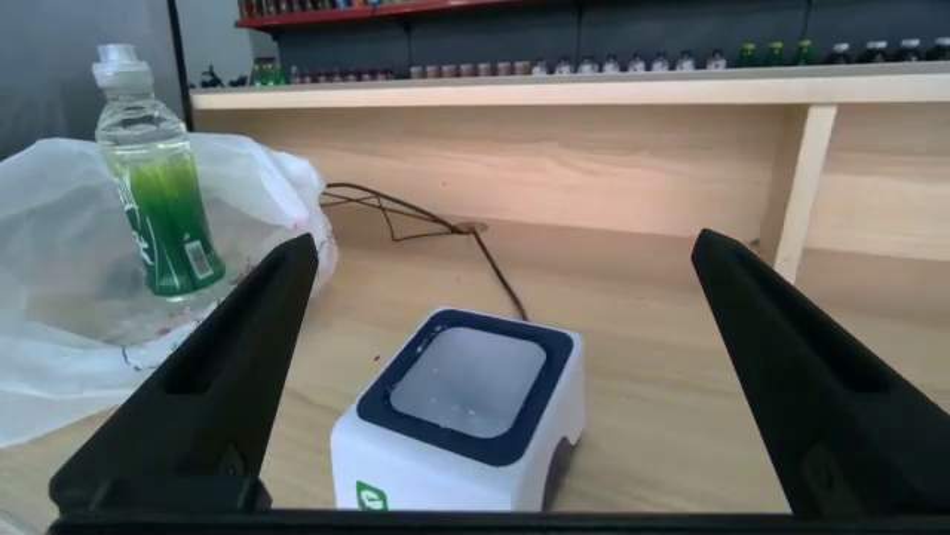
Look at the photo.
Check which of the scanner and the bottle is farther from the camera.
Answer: the bottle
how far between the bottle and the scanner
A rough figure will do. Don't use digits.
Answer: thirty-eight centimetres
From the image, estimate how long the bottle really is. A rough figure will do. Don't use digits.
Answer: twenty-three centimetres
